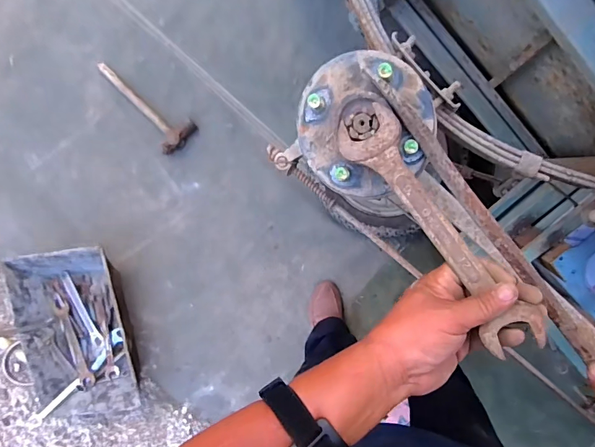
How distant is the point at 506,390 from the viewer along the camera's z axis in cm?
108.2

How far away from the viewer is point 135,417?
1.397 m

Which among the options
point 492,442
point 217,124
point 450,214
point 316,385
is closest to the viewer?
point 316,385

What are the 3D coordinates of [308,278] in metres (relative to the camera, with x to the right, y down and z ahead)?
(0.040, 0.168, 1.224)

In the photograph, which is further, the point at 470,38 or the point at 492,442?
the point at 470,38

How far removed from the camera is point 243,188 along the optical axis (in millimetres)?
1262

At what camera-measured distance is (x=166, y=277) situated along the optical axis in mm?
1311

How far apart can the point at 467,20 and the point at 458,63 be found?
0.357 ft

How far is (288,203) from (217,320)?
0.419m

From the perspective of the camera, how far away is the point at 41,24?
1.313m

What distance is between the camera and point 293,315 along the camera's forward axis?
1.222 metres

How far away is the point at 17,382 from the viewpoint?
1.417 m

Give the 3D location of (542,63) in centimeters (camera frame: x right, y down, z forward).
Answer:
(45.0, -29.0, 71.6)

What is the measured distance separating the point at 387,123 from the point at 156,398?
4.228ft

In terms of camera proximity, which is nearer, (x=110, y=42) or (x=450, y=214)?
(x=450, y=214)

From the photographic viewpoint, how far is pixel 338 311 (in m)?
1.185

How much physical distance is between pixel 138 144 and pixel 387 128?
1.074 m

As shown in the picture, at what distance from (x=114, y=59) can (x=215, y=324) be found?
0.794m

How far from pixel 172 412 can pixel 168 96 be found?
0.976 meters

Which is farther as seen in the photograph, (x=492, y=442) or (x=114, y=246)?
(x=114, y=246)

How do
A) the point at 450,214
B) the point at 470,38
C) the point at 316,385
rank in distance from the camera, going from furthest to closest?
the point at 470,38 > the point at 450,214 > the point at 316,385

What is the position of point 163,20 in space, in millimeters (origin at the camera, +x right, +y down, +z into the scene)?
(-343, -541, 1274)

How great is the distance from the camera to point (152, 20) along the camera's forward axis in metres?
1.270
